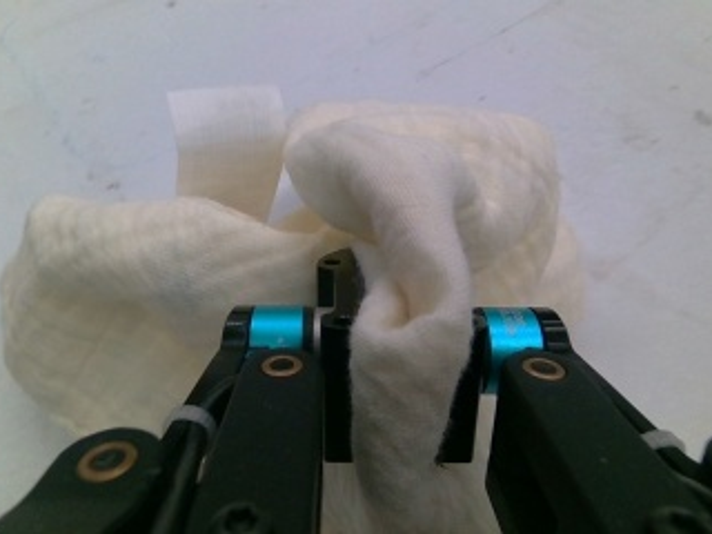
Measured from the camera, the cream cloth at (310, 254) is 104 mm away.
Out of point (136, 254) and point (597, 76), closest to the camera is point (136, 254).
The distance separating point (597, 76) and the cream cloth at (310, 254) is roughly 195 mm.
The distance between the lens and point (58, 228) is 105 mm.
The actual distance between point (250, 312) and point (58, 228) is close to 54 mm.
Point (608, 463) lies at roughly 55 mm from the camera.
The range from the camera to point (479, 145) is 114 mm.
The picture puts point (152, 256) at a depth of 100 mm.
